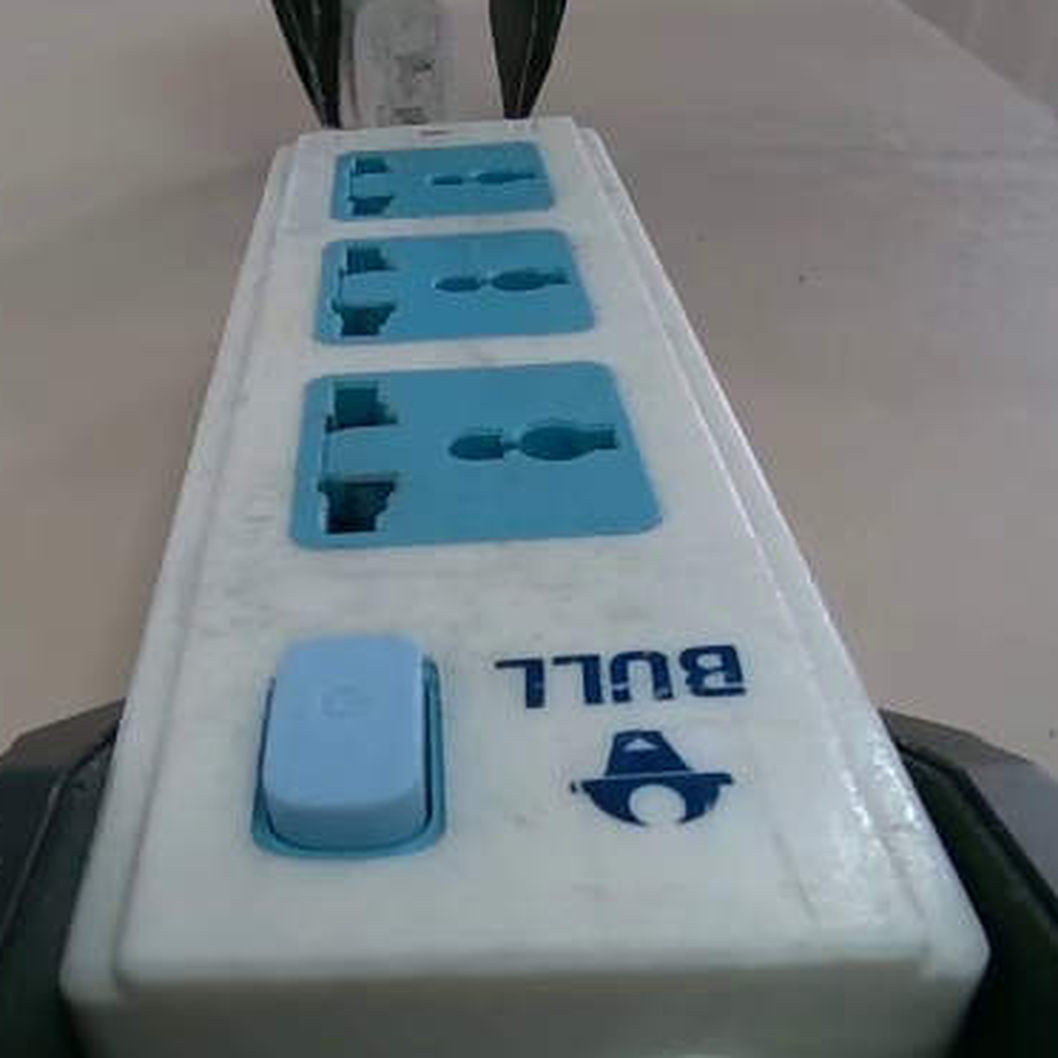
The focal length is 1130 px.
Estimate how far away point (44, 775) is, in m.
0.08
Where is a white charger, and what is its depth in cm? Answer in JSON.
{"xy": [521, 880], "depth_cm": 6.9}
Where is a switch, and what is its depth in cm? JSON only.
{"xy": [345, 763], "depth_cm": 7.2}
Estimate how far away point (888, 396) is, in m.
0.17
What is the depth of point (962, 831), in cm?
7.1
